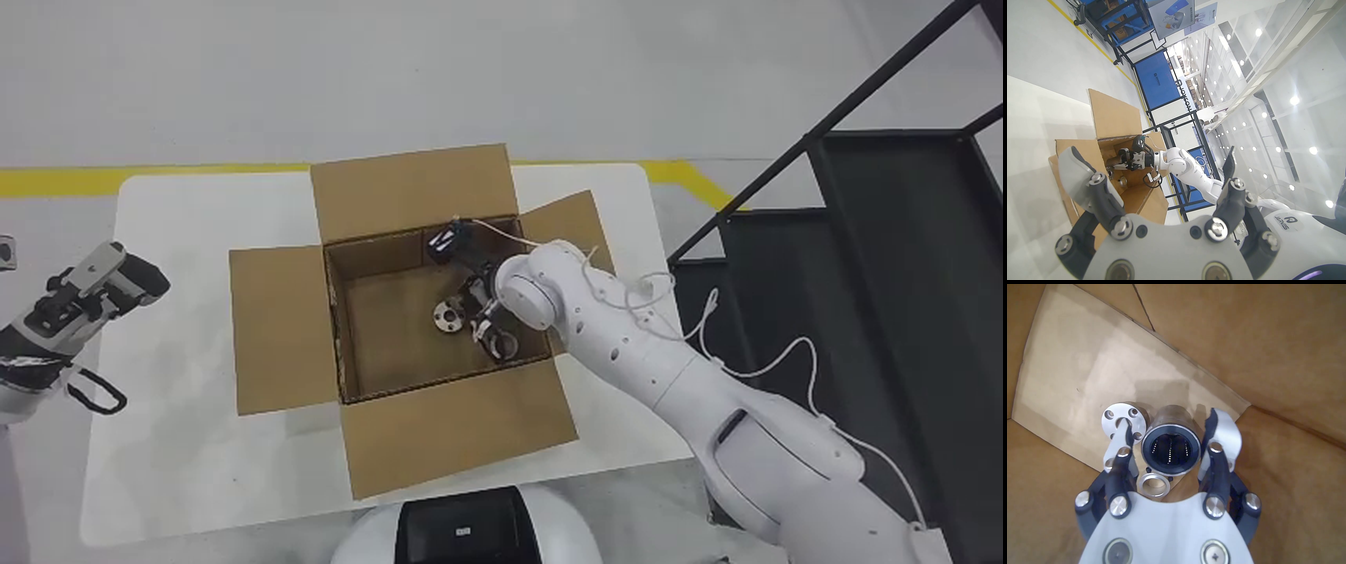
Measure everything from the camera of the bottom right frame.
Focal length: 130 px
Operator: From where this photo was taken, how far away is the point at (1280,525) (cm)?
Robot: About 7.0 cm from the camera.
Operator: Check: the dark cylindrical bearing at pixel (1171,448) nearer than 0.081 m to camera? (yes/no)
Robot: no
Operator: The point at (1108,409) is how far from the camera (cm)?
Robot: The depth is 14.4 cm.
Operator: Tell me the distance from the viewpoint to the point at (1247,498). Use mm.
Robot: Roughly 65 mm.
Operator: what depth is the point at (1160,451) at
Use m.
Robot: I'd say 0.112 m.
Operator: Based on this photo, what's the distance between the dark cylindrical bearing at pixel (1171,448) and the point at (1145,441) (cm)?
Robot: About 2.7 cm apart.
